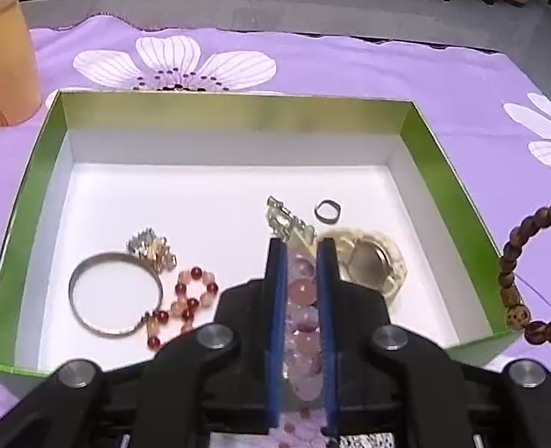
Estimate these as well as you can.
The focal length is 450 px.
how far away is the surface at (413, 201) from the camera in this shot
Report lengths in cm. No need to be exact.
Around 34 centimetres

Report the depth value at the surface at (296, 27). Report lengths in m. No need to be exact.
Around 1.48 metres

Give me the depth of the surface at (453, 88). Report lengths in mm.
Around 503 millimetres

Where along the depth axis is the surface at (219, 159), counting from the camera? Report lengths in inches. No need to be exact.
Around 14 inches

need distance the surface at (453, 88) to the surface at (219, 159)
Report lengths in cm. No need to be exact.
Around 33 centimetres

